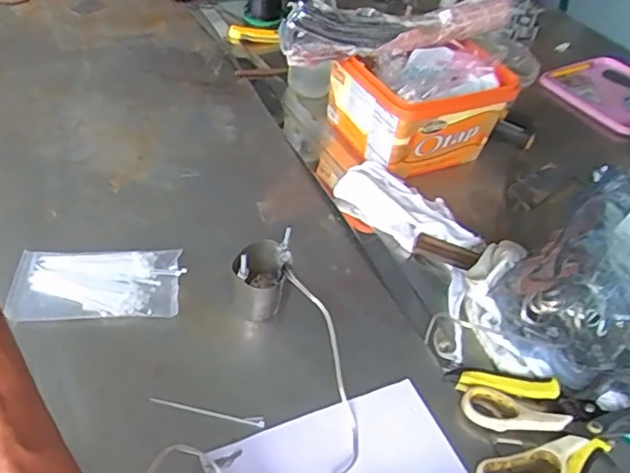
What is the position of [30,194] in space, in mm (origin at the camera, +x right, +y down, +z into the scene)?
(-335, -50, 656)

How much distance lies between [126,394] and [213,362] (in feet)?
0.266

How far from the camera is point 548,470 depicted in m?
0.482

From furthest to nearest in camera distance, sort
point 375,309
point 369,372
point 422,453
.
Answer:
point 375,309, point 369,372, point 422,453

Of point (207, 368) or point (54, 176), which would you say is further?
point (54, 176)

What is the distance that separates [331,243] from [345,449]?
24.7 cm

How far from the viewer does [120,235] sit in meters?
0.622

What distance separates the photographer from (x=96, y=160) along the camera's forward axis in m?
0.706

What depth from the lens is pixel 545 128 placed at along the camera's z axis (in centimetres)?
84.7

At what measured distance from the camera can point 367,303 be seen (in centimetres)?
60.7

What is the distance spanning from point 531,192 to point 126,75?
615 millimetres

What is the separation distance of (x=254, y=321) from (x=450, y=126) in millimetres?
340

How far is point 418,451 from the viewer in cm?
48.7

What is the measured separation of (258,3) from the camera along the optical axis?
104.2 cm

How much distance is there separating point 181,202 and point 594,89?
2.280ft

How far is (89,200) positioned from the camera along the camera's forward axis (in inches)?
26.04

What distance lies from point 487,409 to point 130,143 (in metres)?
0.534

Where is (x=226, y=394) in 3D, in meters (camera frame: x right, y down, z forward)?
(-0.078, 0.139, 0.502)

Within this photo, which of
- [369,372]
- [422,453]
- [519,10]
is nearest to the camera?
[422,453]

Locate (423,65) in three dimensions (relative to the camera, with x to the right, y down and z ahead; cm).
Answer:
(13.5, -21.4, 73.2)

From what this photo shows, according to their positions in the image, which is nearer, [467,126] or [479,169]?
[467,126]

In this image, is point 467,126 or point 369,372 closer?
point 369,372

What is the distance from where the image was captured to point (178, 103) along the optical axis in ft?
2.721
